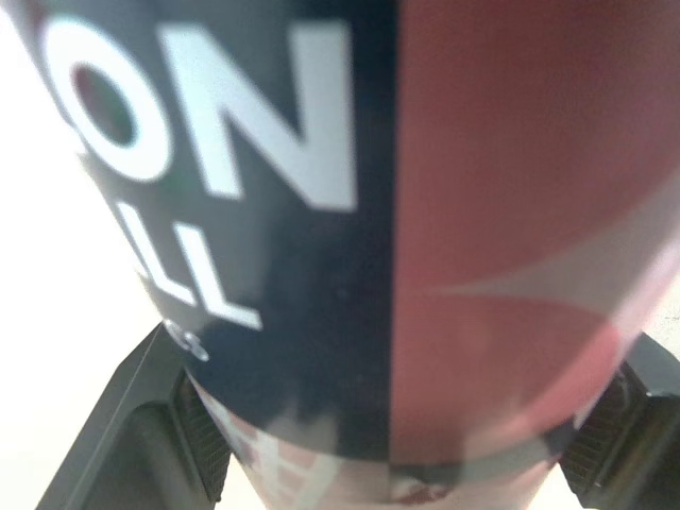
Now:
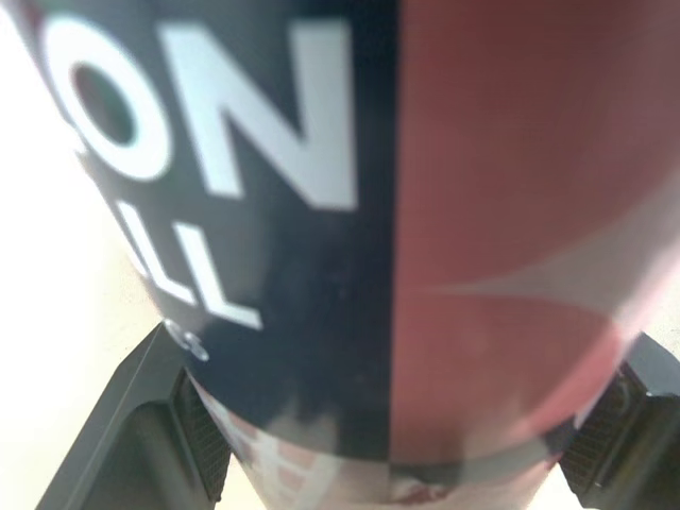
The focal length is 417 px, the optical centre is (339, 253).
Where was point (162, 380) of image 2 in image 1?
on the gripper
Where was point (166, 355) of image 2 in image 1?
on the gripper
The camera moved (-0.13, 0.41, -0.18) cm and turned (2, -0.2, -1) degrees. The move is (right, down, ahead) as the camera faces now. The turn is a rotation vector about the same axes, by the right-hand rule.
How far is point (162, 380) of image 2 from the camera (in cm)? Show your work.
Same point in image 1: it moves with the camera, so can't triangulate
Depth ~ 6.0 cm
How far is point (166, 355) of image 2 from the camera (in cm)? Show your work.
Same point in image 1: it moves with the camera, so can't triangulate
Depth ~ 6.4 cm
